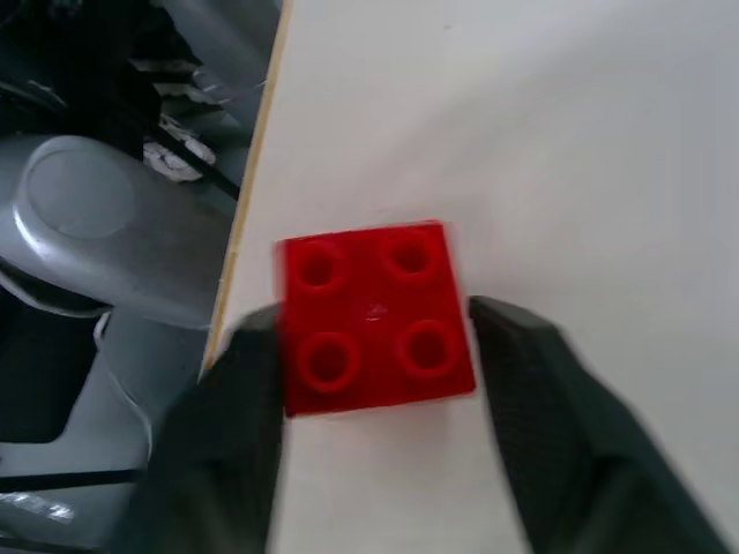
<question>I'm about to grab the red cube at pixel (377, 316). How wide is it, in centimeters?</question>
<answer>3.6 centimetres</answer>
